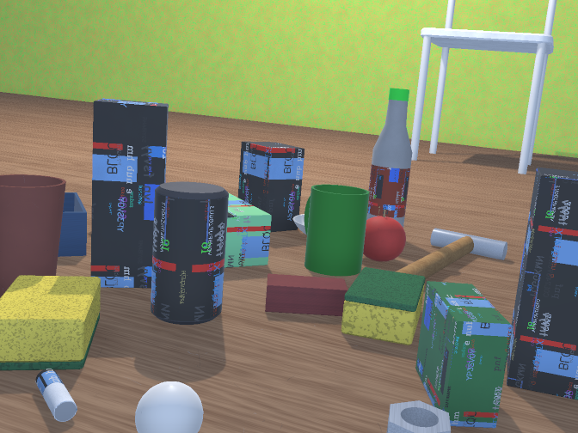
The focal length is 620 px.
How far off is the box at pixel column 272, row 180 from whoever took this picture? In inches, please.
36.5 inches.

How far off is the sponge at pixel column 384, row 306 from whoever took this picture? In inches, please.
21.9 inches.

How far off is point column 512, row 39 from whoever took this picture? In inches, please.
78.9 inches.

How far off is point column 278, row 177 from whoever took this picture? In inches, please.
36.7 inches.

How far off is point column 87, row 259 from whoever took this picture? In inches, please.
29.3 inches.

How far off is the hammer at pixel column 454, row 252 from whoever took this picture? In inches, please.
32.6 inches.

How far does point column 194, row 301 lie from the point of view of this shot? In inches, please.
22.1 inches.

